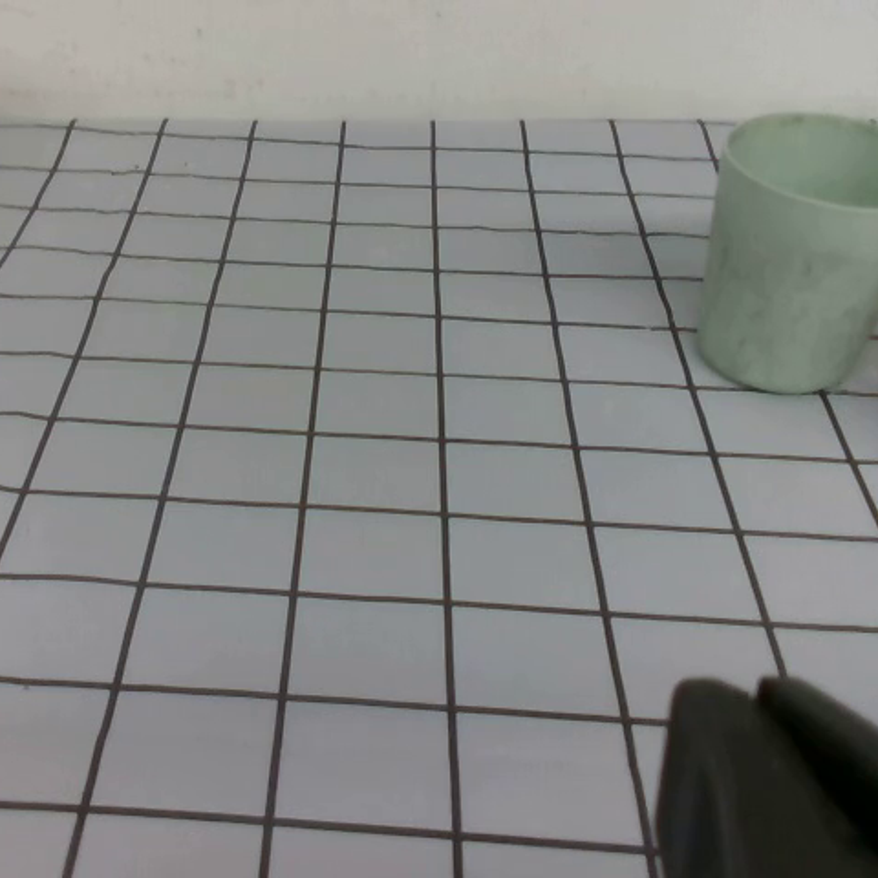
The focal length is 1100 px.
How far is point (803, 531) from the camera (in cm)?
34.1
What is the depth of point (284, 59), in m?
0.52
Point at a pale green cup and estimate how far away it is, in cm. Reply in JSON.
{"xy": [794, 253], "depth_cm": 35.2}
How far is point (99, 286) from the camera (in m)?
0.43
